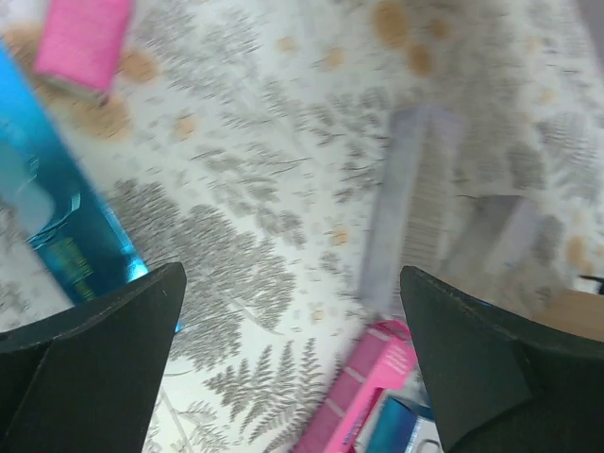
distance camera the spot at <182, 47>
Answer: 244 mm
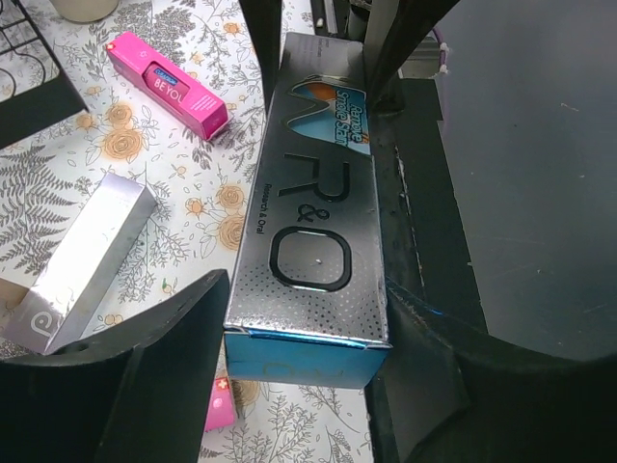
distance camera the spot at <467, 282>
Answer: 382 mm
